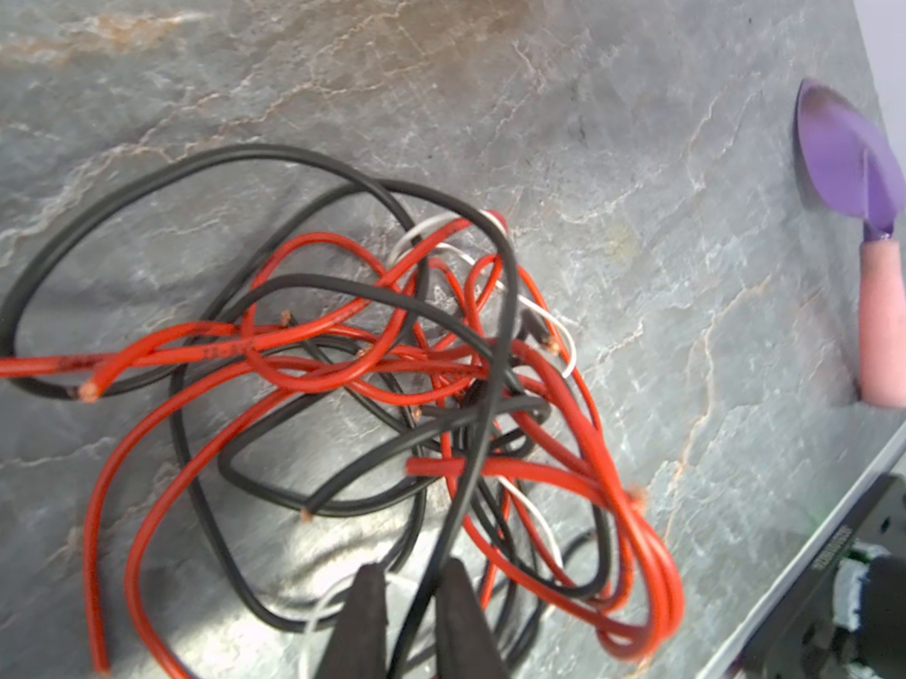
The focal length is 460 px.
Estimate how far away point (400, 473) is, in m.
0.158
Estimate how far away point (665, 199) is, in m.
0.235
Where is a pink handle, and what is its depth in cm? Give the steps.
Pixel: (890, 387)
Opposite edges: (878, 241), (891, 408)
Apparent span = √((891 − 878)² + (408 − 241)²) = 168 px
Real span ≈ 9.9 cm
Distance = focal length × real span ÷ apparent span = 460 × 9.9 ÷ 168 = 27.1 cm
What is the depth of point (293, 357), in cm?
13.3
